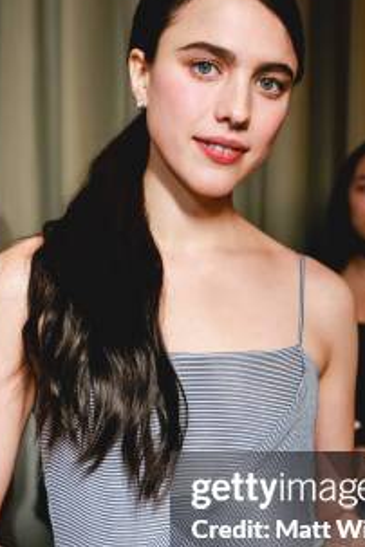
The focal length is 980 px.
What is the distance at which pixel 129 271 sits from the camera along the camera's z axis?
97 cm

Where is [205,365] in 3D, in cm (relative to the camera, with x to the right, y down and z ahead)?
(2, 9, 95)

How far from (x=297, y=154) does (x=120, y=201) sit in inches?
88.3

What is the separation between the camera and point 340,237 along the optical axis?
2525mm

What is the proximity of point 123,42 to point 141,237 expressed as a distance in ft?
7.91

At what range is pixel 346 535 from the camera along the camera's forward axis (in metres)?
1.06

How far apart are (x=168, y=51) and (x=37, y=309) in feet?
0.90

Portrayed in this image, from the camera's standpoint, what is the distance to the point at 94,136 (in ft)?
10.8

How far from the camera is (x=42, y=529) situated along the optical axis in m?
3.30

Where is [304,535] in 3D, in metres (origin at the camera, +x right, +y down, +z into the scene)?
(0.13, 0.27, 1.00)

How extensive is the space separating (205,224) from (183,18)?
0.71 feet

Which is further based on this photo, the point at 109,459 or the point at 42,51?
the point at 42,51

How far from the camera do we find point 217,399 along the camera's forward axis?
94 centimetres

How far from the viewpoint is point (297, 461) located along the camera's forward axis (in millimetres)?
979

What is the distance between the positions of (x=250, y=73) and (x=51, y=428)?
380 millimetres

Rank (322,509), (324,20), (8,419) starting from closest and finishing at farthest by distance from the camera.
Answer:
1. (8,419)
2. (322,509)
3. (324,20)

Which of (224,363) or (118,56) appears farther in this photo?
(118,56)

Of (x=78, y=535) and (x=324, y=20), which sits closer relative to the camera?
(x=78, y=535)

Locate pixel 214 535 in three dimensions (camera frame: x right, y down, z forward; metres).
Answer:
(0.03, 0.25, 0.93)

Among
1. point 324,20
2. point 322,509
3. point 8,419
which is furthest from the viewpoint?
point 324,20

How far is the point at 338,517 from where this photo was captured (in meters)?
1.07

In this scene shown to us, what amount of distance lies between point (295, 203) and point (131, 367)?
2372 mm

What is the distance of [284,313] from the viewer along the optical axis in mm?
1021
